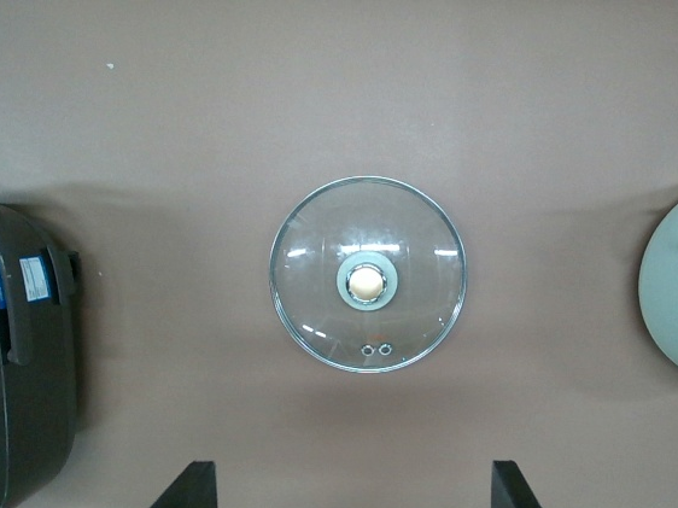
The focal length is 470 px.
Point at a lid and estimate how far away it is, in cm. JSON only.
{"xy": [369, 270], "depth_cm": 51.4}
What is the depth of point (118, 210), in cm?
56.2
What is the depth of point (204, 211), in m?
0.56
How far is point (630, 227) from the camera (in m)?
0.56
